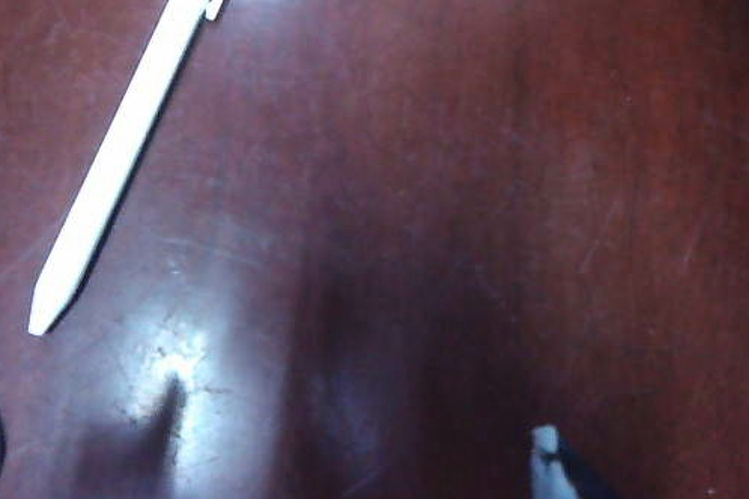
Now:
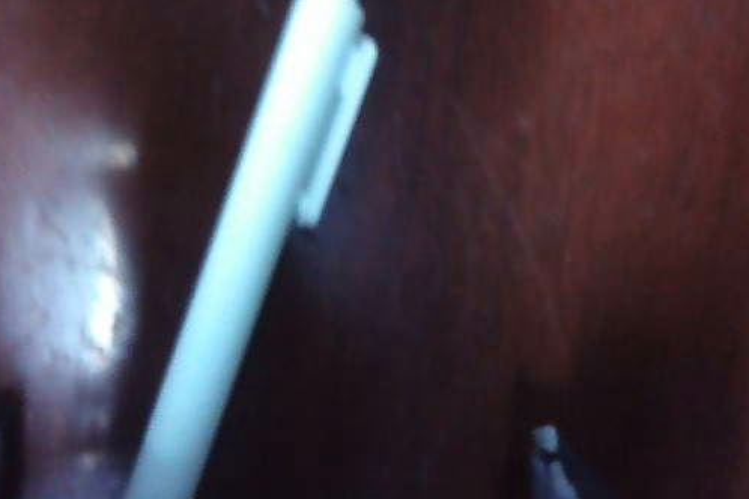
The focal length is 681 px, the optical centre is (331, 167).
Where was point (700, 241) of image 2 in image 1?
[423, 42]
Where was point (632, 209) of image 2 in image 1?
[384, 25]
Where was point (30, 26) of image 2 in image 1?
out of view
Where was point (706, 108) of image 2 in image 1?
out of view
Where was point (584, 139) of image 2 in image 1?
out of view
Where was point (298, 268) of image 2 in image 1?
[206, 46]
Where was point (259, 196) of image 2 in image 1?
out of view
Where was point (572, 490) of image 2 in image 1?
on the gripper
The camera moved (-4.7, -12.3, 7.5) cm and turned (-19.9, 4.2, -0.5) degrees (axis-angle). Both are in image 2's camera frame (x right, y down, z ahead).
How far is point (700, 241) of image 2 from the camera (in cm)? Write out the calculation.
Same point in image 1: (423, 42)
Lens distortion: small
Corrected for the turn = (423, 42) rotated by (19.9, -4.2, 0.5) degrees = (384, -228)
Shift in y = -228 - 241 = -469 px
Pixels from centre = -228 - 167 = -395 px
Depth = (focal length · move down - pixels from centre · move ahead) / shift = (681 · (-12.3) - (-395) · 7.5) / (-469) = (-8376.3 - (-2962.5)) / (-469) = -5413.8 / (-469) = 11.5 cm
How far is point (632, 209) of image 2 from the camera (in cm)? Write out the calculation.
Same point in image 1: (384, 25)
Lens distortion: small
Corrected for the turn = (384, 25) rotated by (19.9, -4.2, 0.5) degrees = (340, -252)
Shift in y = -252 - 209 = -461 px
Pixels from centre = -252 - 167 = -419 px
Depth = (focal length · move down - pixels from centre · move ahead) / shift = (681 · (-12.3) - (-419) · 7.5) / (-461) = (-8376.3 - (-3142.5)) / (-461) = -5233.8 / (-461) = 11.4 cm
